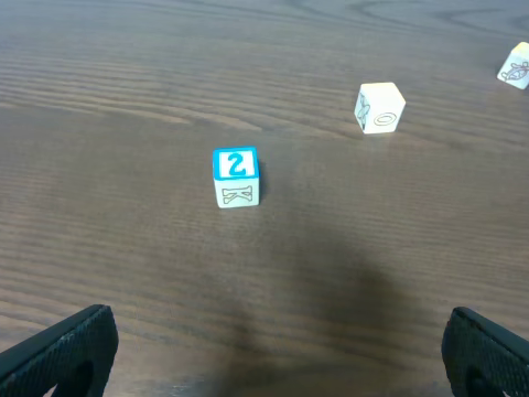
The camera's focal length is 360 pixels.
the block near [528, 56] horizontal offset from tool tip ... right: 24.4 cm
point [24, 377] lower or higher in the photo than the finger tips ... lower
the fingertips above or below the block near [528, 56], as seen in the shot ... below
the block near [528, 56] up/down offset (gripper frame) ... up: 4.5 cm
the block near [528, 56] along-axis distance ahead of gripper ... 30.1 cm
